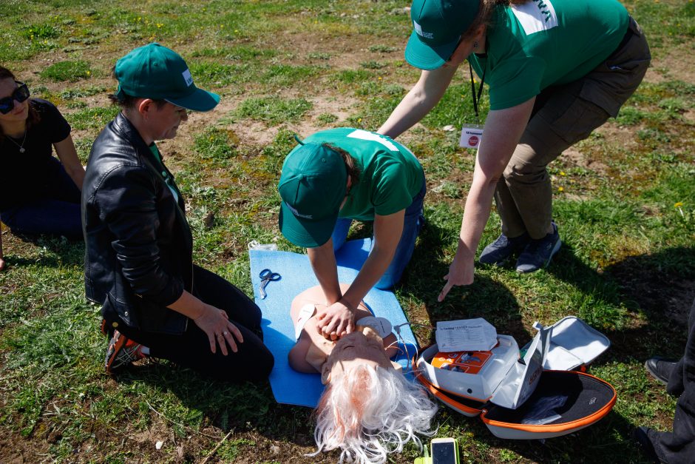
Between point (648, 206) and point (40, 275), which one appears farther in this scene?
point (648, 206)

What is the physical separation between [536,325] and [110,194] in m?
2.02

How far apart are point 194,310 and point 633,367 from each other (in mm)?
2571

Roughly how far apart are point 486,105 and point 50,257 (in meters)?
4.72

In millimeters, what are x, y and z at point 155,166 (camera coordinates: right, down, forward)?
(-898, -305, 2391)

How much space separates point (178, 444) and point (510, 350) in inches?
72.1

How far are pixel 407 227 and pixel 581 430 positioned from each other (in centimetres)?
157

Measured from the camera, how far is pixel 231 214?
4309 mm

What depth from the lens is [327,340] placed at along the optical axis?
2.89 m

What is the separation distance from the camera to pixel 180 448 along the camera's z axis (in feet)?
8.56

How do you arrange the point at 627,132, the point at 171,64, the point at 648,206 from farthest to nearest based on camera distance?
the point at 627,132
the point at 648,206
the point at 171,64

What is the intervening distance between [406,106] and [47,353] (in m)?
2.78

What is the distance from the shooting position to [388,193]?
2650mm

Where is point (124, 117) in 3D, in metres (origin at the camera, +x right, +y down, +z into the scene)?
(-1.01, -0.52, 2.30)

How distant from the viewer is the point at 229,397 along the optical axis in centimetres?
284

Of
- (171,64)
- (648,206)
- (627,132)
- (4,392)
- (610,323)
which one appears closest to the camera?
(171,64)

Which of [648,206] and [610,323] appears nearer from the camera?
[610,323]

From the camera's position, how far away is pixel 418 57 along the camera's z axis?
254 cm

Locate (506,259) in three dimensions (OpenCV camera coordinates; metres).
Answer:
(1.20, 0.21, 3.84)

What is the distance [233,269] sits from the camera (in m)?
3.75

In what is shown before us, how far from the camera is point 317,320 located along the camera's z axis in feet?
9.73

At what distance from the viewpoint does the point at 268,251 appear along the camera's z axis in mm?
3861

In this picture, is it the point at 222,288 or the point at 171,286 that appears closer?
the point at 171,286
